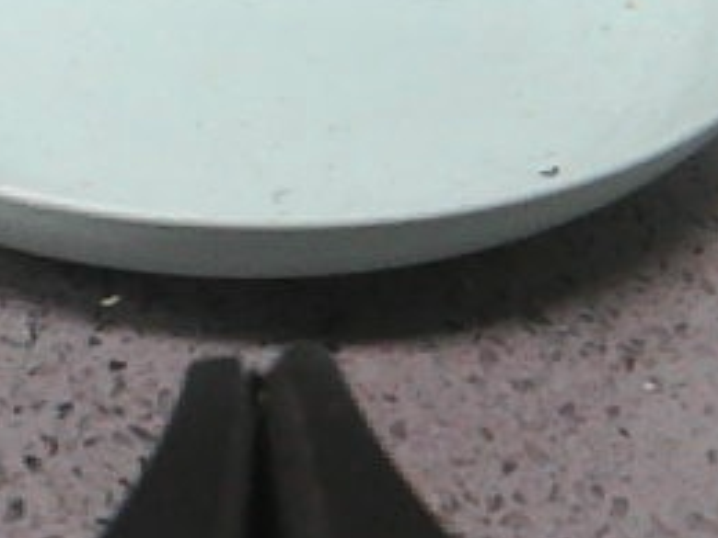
Operator: The surface at (56, 395) and the surface at (109, 97): distance in millimetres? Answer in JSON.
Robot: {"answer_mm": 56}
Operator: So how far away from us is the surface at (606, 246) in this picture in millimetres? Answer in JSON.
Robot: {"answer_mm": 201}
Operator: Work out how far the surface at (396, 6) is from the surface at (498, 269). [millimetres] Answer in JSON.
Robot: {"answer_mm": 60}
Operator: Work out how far the surface at (606, 246) is from the surface at (51, 475). [millimetres] Answer in JSON.
Robot: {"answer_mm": 87}
